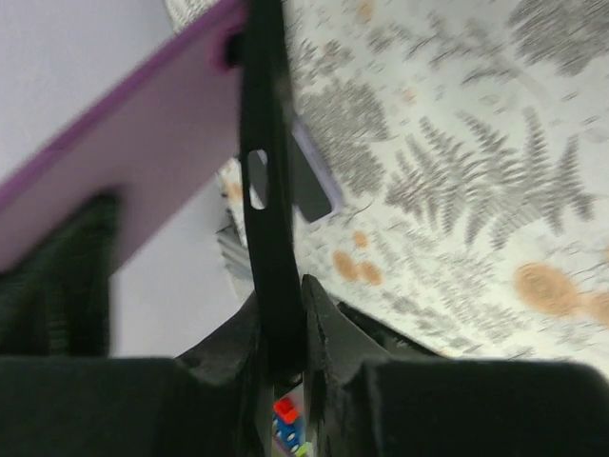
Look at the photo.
The spot at pixel 196,268 sits 0.76 m from the camera.
Between the spot at pixel 573,381 and the spot at pixel 526,275, the one that comes first in depth is the spot at pixel 573,381.
Along the optical axis, the spot at pixel 535,323 lies beyond the spot at pixel 13,223 by 0.16 m.
The spot at pixel 196,268 and the spot at pixel 526,275 are 0.60 m apart.
